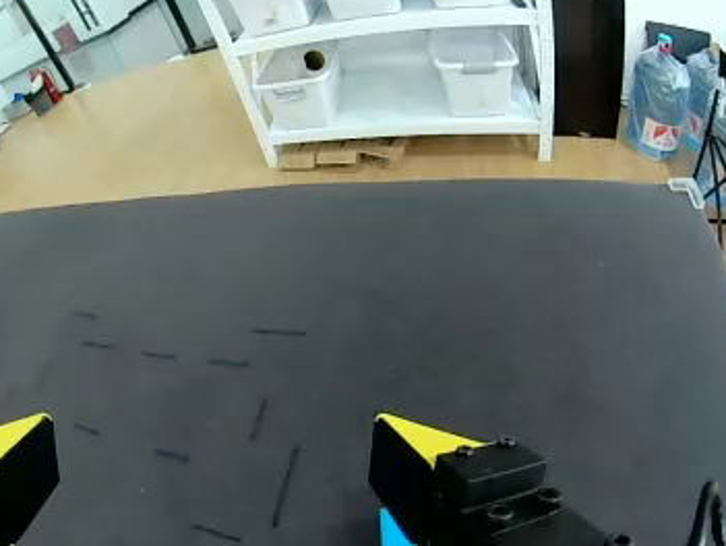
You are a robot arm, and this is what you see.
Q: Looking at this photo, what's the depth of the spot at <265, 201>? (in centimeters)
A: 45.1
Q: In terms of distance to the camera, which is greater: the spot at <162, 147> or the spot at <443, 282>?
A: spot at <162, 147>
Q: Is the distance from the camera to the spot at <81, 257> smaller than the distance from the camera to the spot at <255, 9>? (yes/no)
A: Yes.
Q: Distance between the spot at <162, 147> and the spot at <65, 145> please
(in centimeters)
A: 107.3
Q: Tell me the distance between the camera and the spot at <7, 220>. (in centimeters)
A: 55.8
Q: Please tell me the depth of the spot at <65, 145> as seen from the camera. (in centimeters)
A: 241.3
